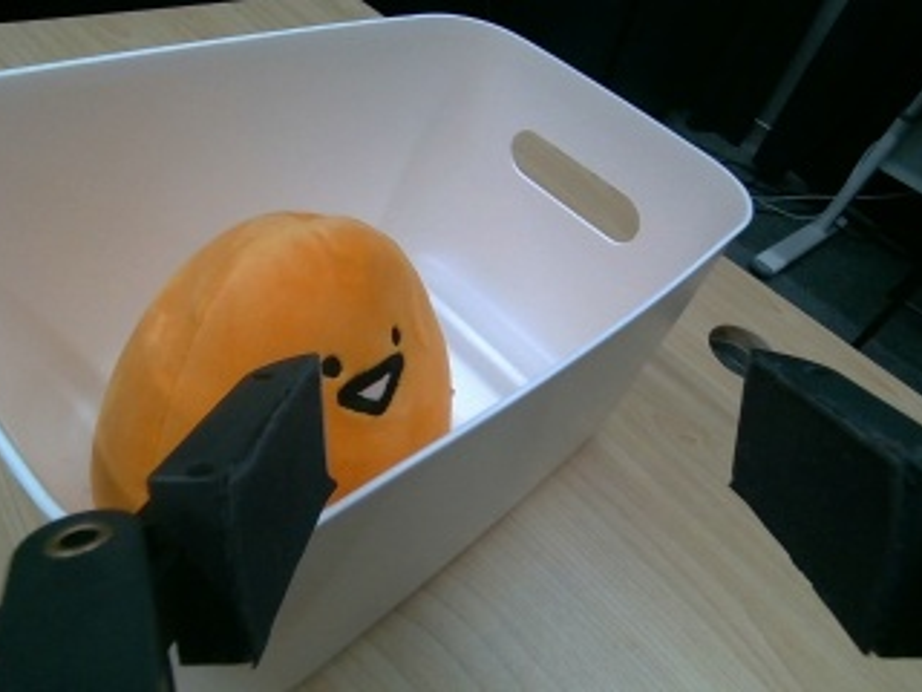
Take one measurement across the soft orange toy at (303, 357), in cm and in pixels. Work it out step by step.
Actual span ≈ 9.7 cm
Edge pixels: (117, 365), (445, 351)
Span in pixels = √((445 - 117)² + (365 - 351)²) = 328 px
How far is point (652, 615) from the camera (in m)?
0.279
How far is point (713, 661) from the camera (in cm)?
27.1
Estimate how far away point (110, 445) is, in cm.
17.0
